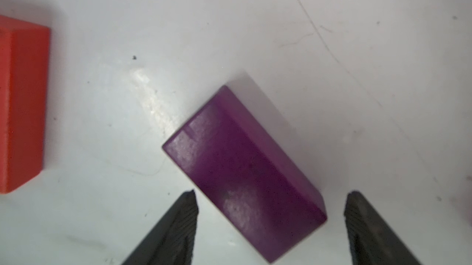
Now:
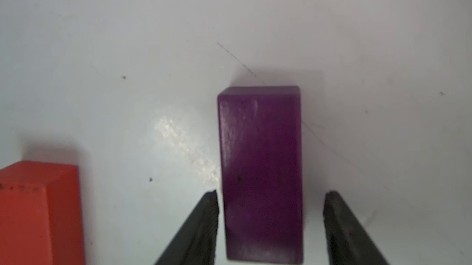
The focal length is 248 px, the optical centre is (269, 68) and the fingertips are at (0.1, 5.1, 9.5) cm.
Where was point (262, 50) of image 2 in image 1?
out of view
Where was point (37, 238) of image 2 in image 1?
out of view
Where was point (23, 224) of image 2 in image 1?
out of view
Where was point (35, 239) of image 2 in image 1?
out of view
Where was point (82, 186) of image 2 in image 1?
[52, 53]
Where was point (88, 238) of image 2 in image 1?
[51, 113]
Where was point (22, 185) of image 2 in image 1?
out of view
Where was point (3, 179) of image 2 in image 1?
out of view
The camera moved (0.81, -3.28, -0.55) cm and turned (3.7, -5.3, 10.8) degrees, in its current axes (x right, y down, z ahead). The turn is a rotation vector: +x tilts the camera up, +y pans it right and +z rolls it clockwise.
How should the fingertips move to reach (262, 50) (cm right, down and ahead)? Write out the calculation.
Match in image 1: out of view, so can't triangulate
Depth by eye ≈ 9.4 cm
Right of the camera = (x − centre x) × depth ÷ focal length = (262 − 269) × 9.4 ÷ 248 = -0.3 cm
Down from the camera = (y − centre y) × depth ÷ focal length = (50 − 68) × 9.4 ÷ 248 = -0.7 cm
Offset = (right, down, depth) − fingertips = (-0.3, -0.7, 9.4) − (0.1, 5.1, 9.5) = (-0.4, -5.8, -0.1) cm
Between the fingers? no
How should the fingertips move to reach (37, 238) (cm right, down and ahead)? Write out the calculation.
Match in image 1: out of view, so can't triangulate
Depth by eye ≈ 9.8 cm
Right of the camera ≈ -9.2 cm
Down from the camera ≈ 6.3 cm
Offset = (right, down, depth) − fingertips = (-9.2, 6.3, 9.8) − (0.1, 5.1, 9.5) = (-9.3, 1.2, 0.3) cm
Between the fingers? no
